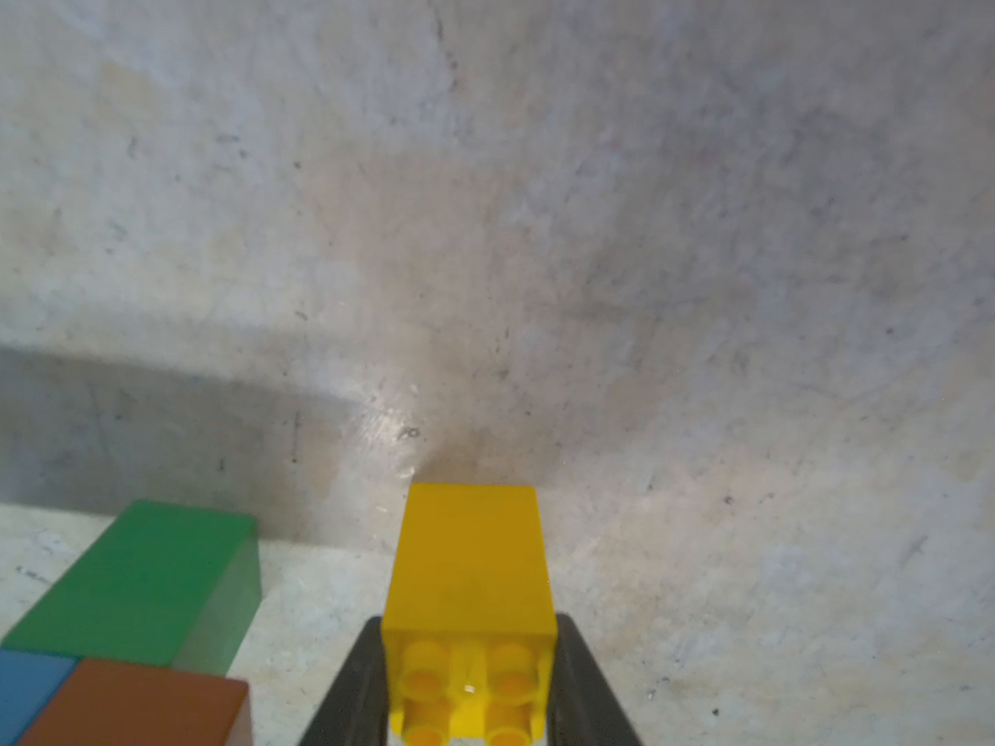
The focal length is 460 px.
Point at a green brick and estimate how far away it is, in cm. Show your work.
Pixel: (147, 580)
Edges: (126, 660), (145, 501)
Span in the image = sqrt((145 - 126)**2 + (660 - 501)**2) = 160 px
Physical span ~ 3.8 cm
Depth = focal length * physical span / span in the image = 460 * 3.8 / 160 = 10.9 cm
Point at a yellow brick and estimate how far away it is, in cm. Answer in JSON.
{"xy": [468, 567], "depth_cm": 9.5}
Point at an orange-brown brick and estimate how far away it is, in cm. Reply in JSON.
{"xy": [140, 704], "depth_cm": 8.3}
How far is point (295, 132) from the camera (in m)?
0.084
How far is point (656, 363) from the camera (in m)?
0.101
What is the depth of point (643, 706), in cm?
15.2
